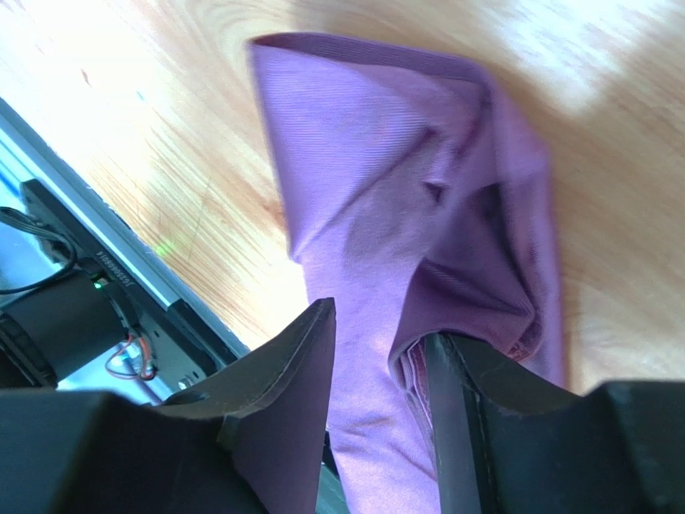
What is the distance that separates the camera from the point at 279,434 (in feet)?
0.239

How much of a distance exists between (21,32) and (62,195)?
0.117 metres

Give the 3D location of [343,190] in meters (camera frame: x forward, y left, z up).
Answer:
(0.155, -0.001, 0.022)

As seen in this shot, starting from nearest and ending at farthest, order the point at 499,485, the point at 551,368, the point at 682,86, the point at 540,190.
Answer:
1. the point at 499,485
2. the point at 682,86
3. the point at 540,190
4. the point at 551,368

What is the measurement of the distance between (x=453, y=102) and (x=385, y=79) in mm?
21

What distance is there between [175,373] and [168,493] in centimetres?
33.0

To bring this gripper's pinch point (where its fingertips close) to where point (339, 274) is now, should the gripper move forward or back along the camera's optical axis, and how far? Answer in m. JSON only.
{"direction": "forward", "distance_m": 0.031}

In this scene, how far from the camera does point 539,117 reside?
0.355 feet

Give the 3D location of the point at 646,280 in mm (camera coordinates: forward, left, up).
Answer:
(111, -78, -6)

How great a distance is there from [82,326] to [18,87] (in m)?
0.153

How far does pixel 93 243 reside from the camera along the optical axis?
0.340 metres

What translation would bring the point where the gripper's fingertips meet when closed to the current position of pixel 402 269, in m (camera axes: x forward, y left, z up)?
(0.010, -0.009, 0.012)

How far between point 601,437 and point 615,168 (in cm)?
9.0

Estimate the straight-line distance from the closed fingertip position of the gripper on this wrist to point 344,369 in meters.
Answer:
0.072

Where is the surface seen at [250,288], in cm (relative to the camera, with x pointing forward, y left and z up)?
(24.2, 4.7, -1.6)

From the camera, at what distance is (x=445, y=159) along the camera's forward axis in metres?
0.127

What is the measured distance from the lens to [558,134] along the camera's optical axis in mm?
108

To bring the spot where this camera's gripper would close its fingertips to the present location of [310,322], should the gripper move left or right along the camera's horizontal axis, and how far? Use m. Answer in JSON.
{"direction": "left", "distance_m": 0.020}

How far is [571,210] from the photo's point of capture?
11.5 cm

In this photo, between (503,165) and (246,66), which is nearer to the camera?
(503,165)

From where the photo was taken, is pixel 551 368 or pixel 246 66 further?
pixel 246 66

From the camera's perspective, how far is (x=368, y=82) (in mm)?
128

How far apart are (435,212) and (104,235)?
0.883ft

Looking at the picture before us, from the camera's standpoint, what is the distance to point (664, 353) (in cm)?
11.7

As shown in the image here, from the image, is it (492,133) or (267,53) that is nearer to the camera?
(492,133)

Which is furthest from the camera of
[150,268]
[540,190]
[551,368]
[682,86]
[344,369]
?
[150,268]

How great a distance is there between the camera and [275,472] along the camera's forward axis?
2.81 inches
